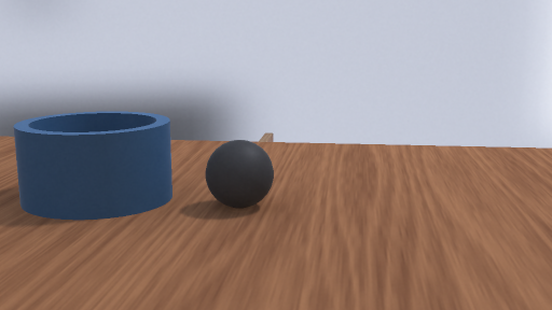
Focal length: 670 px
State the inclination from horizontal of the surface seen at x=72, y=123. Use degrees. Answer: 90 deg
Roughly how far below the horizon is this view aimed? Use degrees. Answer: 12 deg
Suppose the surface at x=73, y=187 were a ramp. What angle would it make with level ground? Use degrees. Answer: 90 deg
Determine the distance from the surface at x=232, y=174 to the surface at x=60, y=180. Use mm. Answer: 94 millimeters
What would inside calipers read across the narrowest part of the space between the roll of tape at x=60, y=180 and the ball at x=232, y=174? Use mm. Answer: 25 millimeters
